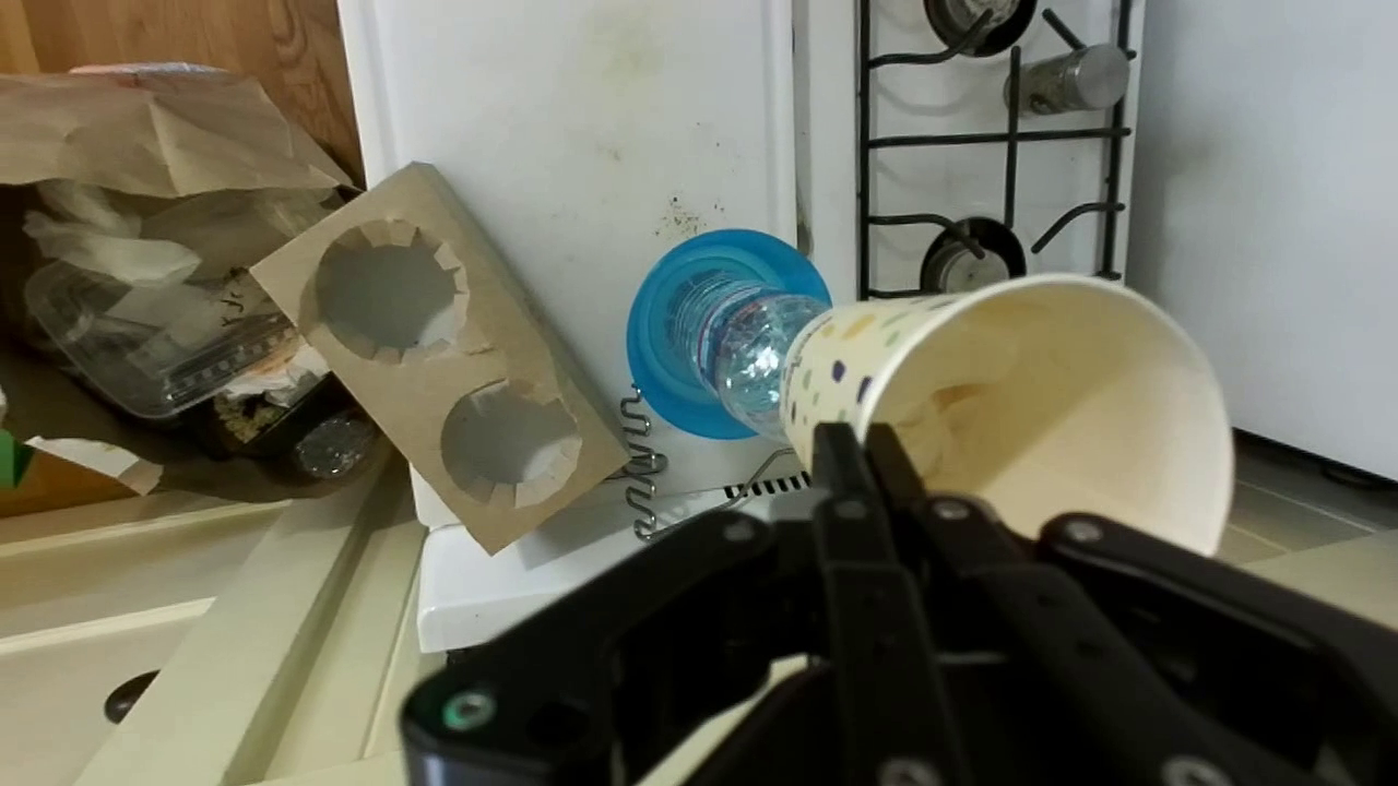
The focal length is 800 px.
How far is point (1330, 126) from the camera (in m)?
0.58
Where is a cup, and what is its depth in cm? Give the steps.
Pixel: (1035, 380)
Edge pixels: (782, 380), (1226, 422)
Size in the image = sqrt((1226 - 782)^2 + (422 - 380)^2) = 446 px
Actual size: about 11.0 cm
Distance from the camera = focal length * actual size / size in the image = 800 * 11.0 / 446 = 19.7 cm
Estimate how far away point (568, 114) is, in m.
0.52
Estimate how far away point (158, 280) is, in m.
0.62
